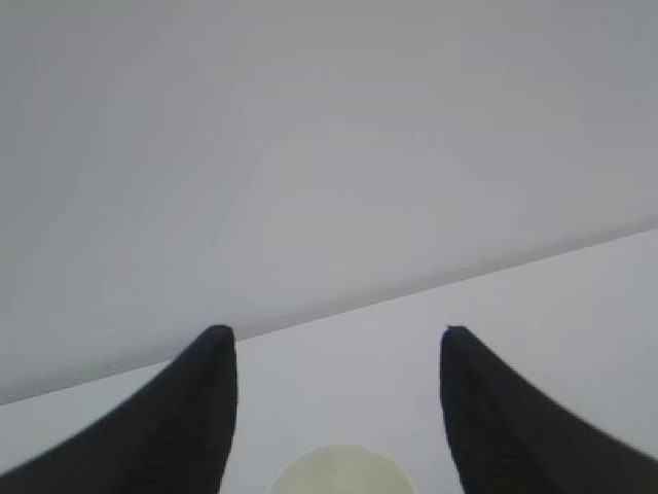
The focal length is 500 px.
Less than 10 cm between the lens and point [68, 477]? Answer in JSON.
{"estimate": true}
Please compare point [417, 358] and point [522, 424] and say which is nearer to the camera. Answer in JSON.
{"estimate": "point [522, 424]"}
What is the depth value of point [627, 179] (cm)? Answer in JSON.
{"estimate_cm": 57.0}
